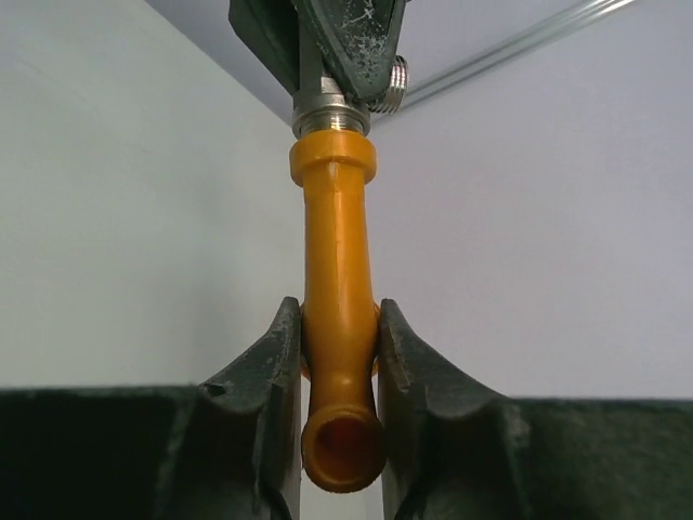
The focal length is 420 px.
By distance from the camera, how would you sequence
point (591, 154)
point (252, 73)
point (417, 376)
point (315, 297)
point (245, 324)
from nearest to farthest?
point (417, 376) → point (315, 297) → point (245, 324) → point (591, 154) → point (252, 73)

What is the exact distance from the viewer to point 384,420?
0.110 m

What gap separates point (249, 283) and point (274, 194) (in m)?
0.195

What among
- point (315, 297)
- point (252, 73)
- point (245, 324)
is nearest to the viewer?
point (315, 297)

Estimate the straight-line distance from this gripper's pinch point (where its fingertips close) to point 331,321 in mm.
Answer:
34

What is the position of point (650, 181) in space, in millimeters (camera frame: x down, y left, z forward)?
(-118, -452, 631)

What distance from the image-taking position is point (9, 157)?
0.371m

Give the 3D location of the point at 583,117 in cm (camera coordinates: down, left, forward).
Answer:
(-24.2, -39.6, 71.3)

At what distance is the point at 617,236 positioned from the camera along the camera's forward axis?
63.4cm

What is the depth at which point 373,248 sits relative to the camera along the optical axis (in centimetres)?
85.3

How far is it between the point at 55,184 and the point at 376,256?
0.559 m

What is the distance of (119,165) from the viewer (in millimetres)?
470

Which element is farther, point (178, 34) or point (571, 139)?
point (571, 139)

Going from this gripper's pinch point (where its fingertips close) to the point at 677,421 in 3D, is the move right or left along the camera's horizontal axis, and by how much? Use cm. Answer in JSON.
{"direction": "right", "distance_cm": 2.8}

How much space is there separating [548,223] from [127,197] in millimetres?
618

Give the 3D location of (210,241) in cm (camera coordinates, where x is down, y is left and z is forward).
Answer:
(-2.5, 18.5, 56.2)

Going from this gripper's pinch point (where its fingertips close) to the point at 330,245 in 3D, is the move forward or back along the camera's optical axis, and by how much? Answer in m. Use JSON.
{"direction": "back", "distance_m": 0.026}

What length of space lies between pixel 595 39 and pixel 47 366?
924mm

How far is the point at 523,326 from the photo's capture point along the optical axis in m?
0.668

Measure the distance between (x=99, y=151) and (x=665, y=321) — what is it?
74.2 cm

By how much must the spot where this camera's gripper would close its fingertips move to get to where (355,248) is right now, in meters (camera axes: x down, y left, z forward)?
(-0.020, -0.004, -0.025)

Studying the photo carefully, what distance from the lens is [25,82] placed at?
0.404m

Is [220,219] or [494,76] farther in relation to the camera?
[494,76]

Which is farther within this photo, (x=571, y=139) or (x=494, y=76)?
(x=494, y=76)

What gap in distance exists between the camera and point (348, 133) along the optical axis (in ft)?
0.434

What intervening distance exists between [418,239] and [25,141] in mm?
606

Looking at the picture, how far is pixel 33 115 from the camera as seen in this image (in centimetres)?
40.1
